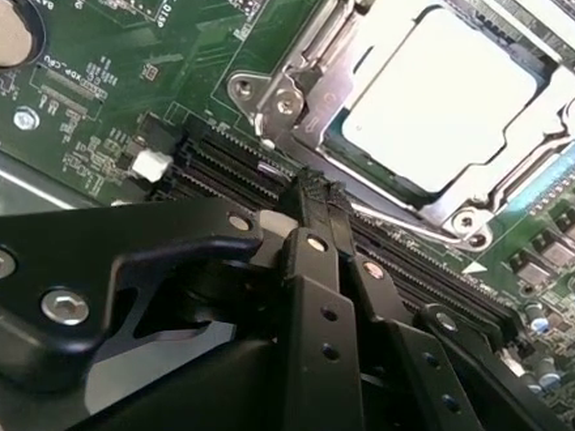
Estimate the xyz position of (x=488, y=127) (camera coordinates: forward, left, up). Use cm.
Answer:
(15.1, -5.7, 2.5)

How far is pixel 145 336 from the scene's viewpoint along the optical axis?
9.9 cm

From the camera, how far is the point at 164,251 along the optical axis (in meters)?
0.091

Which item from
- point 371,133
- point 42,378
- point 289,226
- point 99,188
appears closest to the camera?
point 42,378

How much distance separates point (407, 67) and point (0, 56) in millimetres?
114

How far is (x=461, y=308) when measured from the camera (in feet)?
0.636

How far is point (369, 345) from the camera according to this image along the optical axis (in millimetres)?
103

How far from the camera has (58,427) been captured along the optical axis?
0.209ft

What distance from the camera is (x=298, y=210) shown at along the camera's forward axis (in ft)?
0.459

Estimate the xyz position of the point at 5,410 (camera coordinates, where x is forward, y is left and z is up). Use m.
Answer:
(0.063, 0.035, -0.024)

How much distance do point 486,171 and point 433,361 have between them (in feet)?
0.272

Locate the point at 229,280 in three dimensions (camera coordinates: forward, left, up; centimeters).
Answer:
(10.8, 1.2, -1.4)

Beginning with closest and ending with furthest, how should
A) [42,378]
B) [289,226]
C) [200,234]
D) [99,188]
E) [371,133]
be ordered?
1. [42,378]
2. [200,234]
3. [289,226]
4. [371,133]
5. [99,188]

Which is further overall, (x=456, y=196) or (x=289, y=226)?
(x=456, y=196)

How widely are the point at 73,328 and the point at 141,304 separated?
1.08 inches

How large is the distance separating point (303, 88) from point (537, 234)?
95 millimetres

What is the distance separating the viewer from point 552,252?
6.77 inches

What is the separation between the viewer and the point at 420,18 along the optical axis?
0.445ft

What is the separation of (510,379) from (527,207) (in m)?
0.083

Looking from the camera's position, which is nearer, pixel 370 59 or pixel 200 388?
pixel 200 388

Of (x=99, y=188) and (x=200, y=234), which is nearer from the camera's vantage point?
(x=200, y=234)

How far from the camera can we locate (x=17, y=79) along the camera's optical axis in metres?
0.155

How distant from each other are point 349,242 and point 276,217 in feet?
0.065
